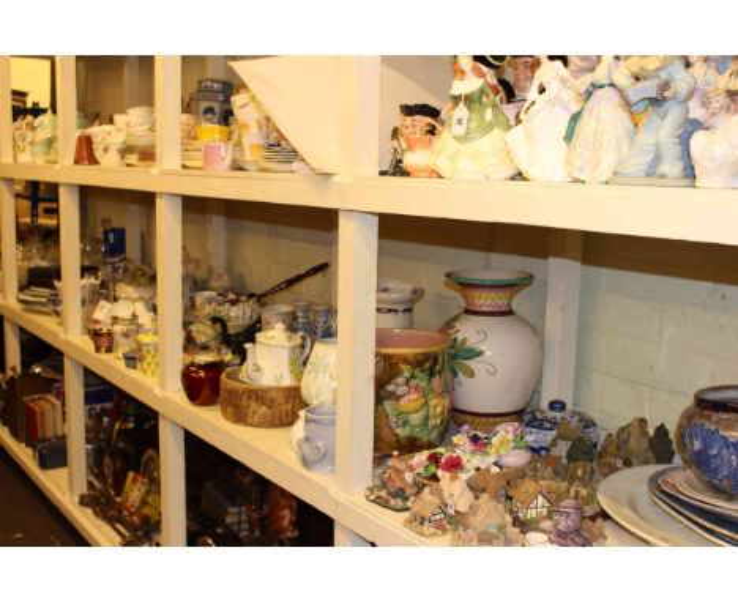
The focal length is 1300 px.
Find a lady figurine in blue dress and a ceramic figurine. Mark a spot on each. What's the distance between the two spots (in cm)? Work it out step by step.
Lady figurine in blue dress: pixel (659, 115), depth ~ 202.9 cm
Ceramic figurine: pixel (600, 122), depth ~ 207.7 cm
Offset in the image plane ~ 8.5 cm
Depth offset = 207.7 - 202.9 = 4.8 cm
Straight-line distance = sqrt(offset in the image plane**2 + depth offset**2) = sqrt(8.5**2 + 4.8**2) = 9.8 cm
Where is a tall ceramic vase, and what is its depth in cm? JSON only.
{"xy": [492, 349], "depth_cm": 273.5}
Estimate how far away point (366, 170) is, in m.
2.419
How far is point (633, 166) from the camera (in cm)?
203.3
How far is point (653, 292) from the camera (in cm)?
269.8
